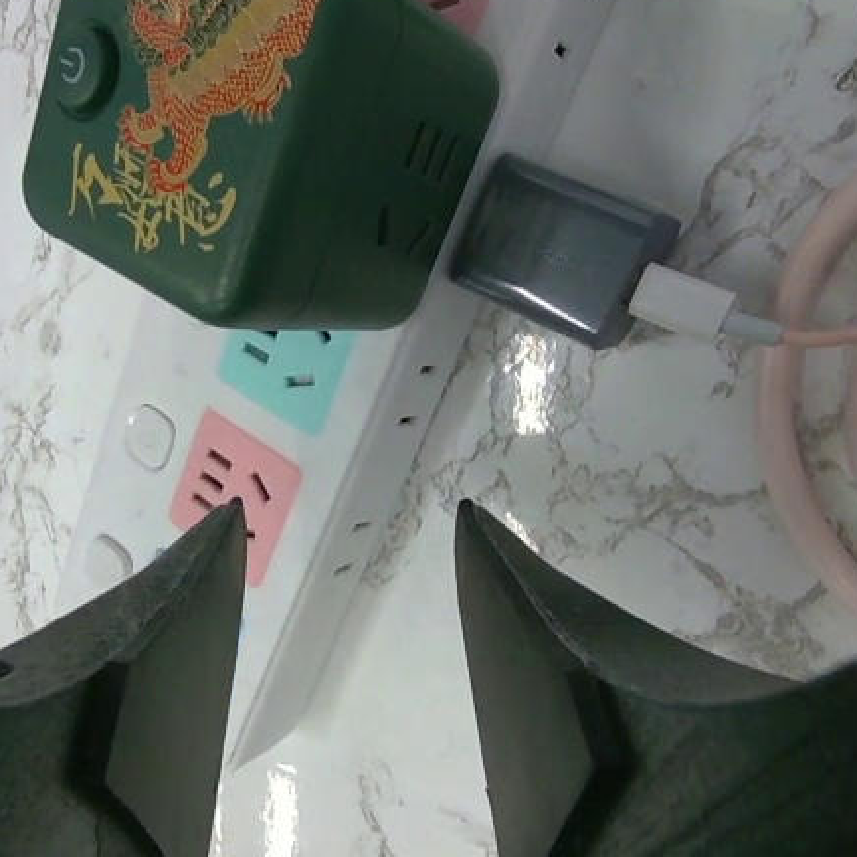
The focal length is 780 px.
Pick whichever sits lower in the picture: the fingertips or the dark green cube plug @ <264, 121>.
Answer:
The fingertips are lower in the picture.
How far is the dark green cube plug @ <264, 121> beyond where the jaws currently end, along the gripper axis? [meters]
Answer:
0.017 meters.
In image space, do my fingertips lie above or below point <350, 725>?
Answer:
The fingertips appear above point <350, 725> in the shot.
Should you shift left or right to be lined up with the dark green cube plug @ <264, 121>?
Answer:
Left, judging by the image.
